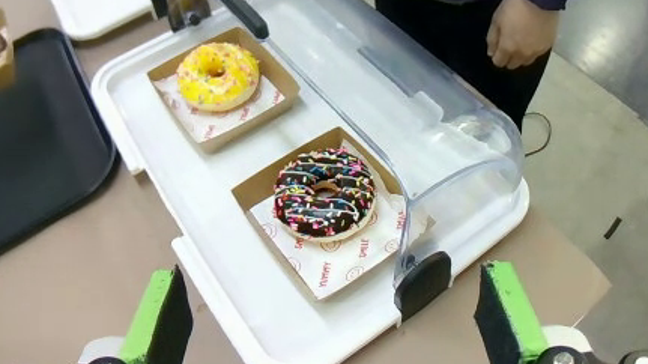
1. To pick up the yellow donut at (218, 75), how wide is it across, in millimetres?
93 millimetres
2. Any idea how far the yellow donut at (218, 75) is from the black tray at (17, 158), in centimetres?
27.3 centimetres
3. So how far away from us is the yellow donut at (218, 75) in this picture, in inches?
24.1 inches
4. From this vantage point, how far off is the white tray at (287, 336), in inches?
16.9 inches
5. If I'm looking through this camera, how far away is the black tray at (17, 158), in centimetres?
56.1 centimetres
